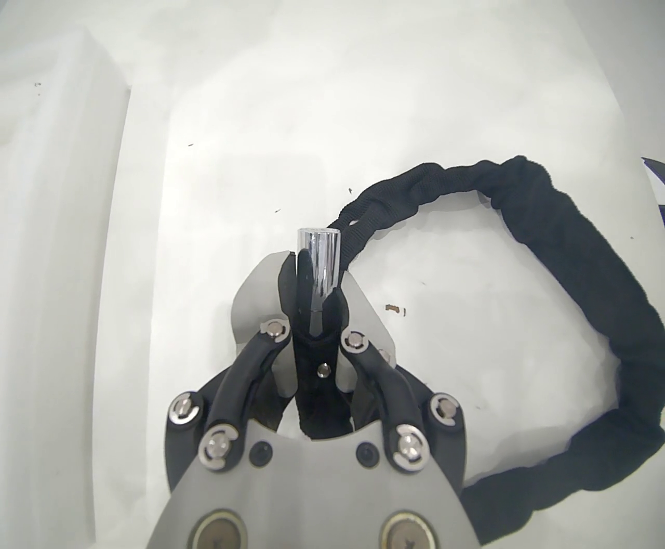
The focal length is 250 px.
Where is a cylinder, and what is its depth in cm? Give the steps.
Position in the image: (317, 268)
Endpoints: (315, 336), (319, 228)
Apparent size = sqrt((319 - 315)**2 + (336 - 228)**2) = 108 px
Real size ~ 4.6 cm
Depth = focal length * real size / apparent size = 250 * 4.6 / 108 = 10.6 cm
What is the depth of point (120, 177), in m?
0.157
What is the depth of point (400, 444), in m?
0.058
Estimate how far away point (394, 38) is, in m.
0.181
